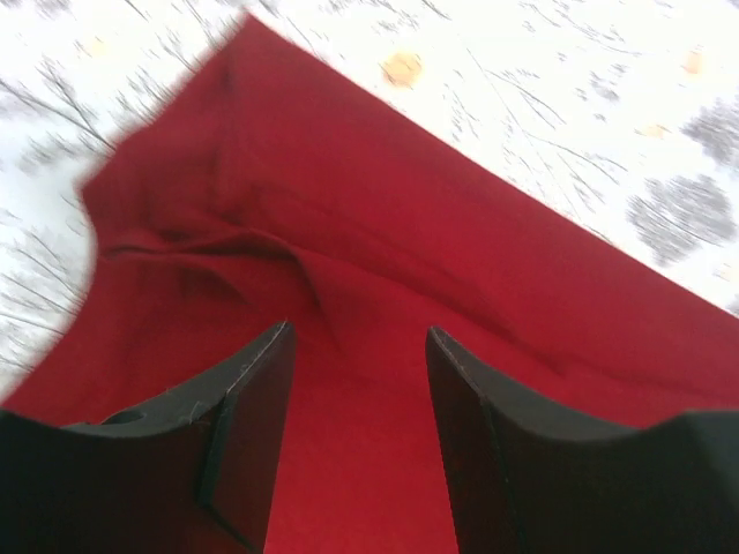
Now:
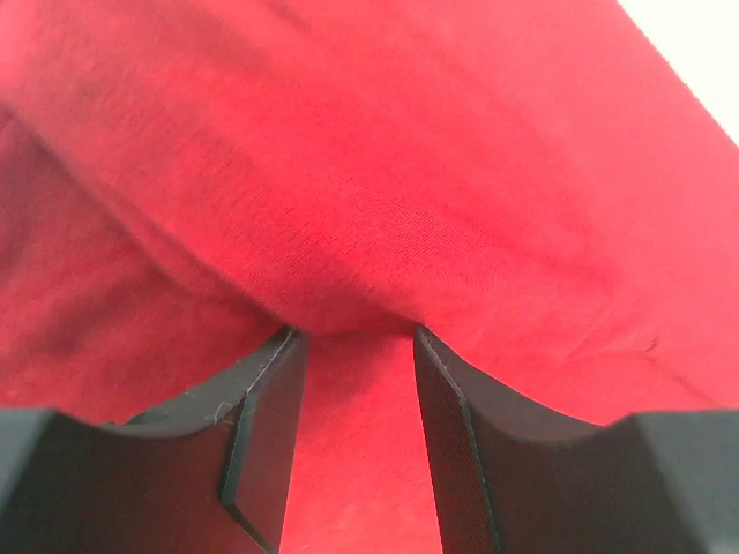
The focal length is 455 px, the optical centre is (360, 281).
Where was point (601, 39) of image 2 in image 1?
[492, 198]
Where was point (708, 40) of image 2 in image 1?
[576, 182]
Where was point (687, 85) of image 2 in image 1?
[568, 214]
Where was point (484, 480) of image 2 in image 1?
on the gripper
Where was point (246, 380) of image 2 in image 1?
on the gripper
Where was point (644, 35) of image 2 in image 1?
[525, 188]
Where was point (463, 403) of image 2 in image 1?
on the gripper
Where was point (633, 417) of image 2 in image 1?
on the gripper
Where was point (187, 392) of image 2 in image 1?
on the gripper
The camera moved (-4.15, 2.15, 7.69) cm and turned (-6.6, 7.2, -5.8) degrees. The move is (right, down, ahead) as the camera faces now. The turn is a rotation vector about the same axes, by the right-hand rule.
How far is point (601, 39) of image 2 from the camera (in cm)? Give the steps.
Match in image 1: (492, 198)
Lens distortion: small
With the camera's turn undone = (492, 198) rotated by (6.6, -7.2, 5.8) degrees = (445, 157)
Disparity in x = 445 - 601 = -156 px
Pixels from centre = 445 - 360 = 85 px
Depth = (focal length * move right - pixels from centre * move ahead) / disparity = (455 * (-4.15) - 85 * 7.69) / (-156) = (-1888.25 - 653.65) / (-156) = -2541.9 / (-156) = 16.3 cm
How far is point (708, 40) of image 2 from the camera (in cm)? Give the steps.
Match in image 1: (576, 182)
Lens distortion: small
With the camera's turn undone = (576, 182) rotated by (6.6, -7.2, 5.8) degrees = (526, 151)
Disparity in x = 526 - 708 = -182 px
Pixels from centre = 526 - 360 = 166 px
Depth = (focal length * move right - pixels from centre * move ahead) / disparity = (455 * (-4.15) - 166 * 7.69) / (-182) = (-1888.25 - 1276.54) / (-182) = -3164.79 / (-182) = 17.4 cm
